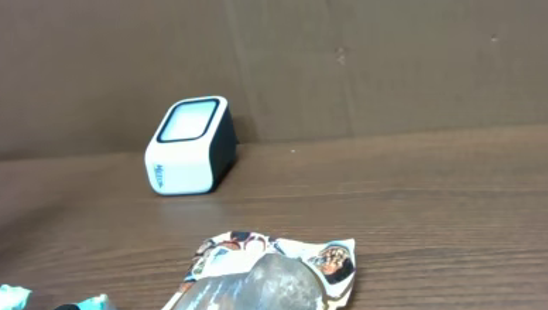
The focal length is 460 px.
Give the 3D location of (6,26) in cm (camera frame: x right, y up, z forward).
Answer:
(-42.5, 20.6, 79.2)

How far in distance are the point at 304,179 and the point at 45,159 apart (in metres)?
0.535

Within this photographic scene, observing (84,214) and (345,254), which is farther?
(84,214)

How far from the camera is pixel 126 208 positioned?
0.601 metres

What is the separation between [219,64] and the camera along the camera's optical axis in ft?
2.214

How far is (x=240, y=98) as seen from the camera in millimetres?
688

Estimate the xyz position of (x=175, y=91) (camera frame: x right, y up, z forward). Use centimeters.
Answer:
(-14.7, 9.7, 72.4)

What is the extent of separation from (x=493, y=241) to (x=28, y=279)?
45.9 cm

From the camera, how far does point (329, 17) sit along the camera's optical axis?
0.584 meters

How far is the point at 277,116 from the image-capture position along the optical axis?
67.8cm

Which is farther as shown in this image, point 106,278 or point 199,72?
point 199,72

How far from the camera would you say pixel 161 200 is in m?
0.599

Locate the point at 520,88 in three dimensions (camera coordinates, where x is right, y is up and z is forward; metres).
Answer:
(0.305, 0.083, 0.534)

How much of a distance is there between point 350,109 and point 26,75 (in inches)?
22.07

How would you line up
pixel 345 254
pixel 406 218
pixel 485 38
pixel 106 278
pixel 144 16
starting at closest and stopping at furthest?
pixel 345 254, pixel 406 218, pixel 106 278, pixel 485 38, pixel 144 16

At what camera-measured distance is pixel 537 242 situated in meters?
0.355

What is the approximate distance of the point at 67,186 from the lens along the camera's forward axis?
2.371 feet

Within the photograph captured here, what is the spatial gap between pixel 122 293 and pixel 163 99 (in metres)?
0.371

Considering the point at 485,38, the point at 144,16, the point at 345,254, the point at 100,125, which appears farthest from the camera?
the point at 100,125

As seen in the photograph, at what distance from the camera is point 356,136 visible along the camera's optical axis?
64.4 centimetres

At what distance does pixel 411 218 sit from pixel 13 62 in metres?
0.721

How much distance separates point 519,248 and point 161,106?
1.855 ft
